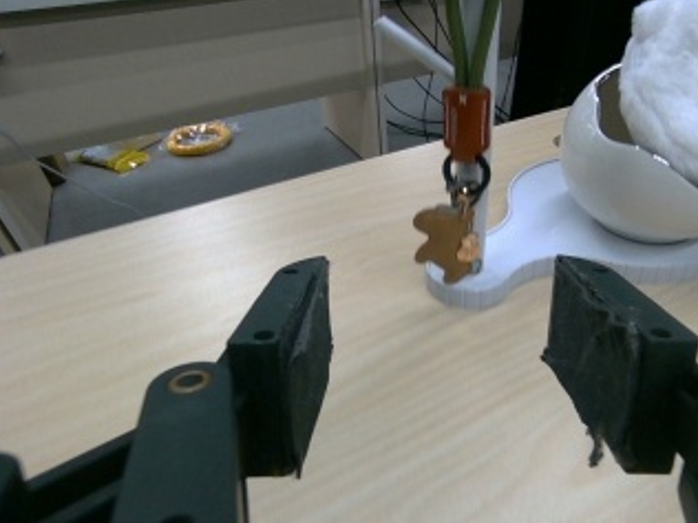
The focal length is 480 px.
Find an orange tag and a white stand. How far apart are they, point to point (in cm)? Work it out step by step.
Orange tag: at (467, 131), depth: about 24.8 cm
White stand: at (548, 230), depth: about 34.7 cm
Difference in the image plane: about 8.5 cm
Depth difference = 34.7 - 24.8 = 9.9 cm
Total distance = sqrt(difference in the image plane^2 + depth difference^2) = sqrt(8.5^2 + 9.9^2) = 13.0 cm
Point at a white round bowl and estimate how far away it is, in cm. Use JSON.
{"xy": [637, 197], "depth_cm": 29.0}
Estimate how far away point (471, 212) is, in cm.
27.5
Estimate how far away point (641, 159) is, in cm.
27.8
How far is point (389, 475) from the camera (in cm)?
22.0
